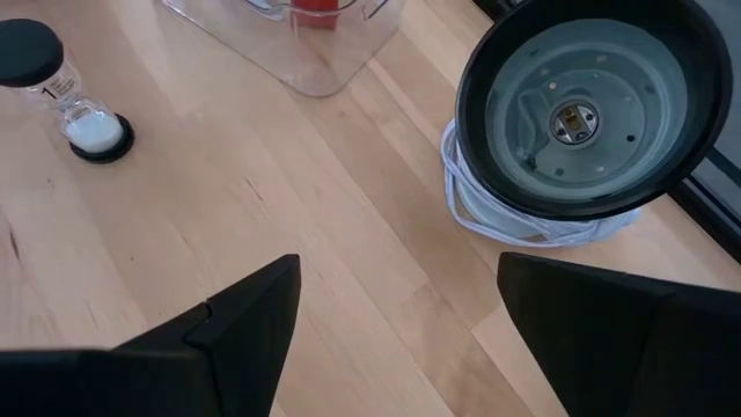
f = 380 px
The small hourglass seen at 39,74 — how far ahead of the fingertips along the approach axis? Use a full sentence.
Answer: Along the tool axis, the small hourglass seen at 39,74 sits beyond the tool tip by 5.3 in.
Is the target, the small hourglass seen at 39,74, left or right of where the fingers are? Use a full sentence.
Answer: To center on the small hourglass seen at 39,74, the arm must translate left.
